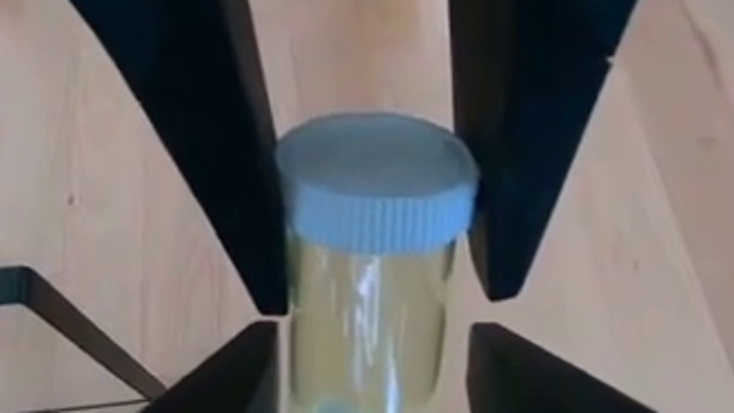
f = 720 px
1. What is the depth value of the surface at (271, 203), in cm?
approximately 8.8 centimeters
2. Estimate the distance that separates the surface at (271, 203) and the surface at (433, 65). In cm, please.
approximately 36.5 centimeters
3. How far does the surface at (162, 216) lie from the point of view of this shot, in cm?
approximately 39.9 centimeters
4. How far do you reckon the surface at (162, 216) is from the surface at (302, 143), in cm?
approximately 32.4 centimeters
5. need distance the surface at (675, 260) to the surface at (692, 72)
In cm, please.
approximately 12.2 centimeters
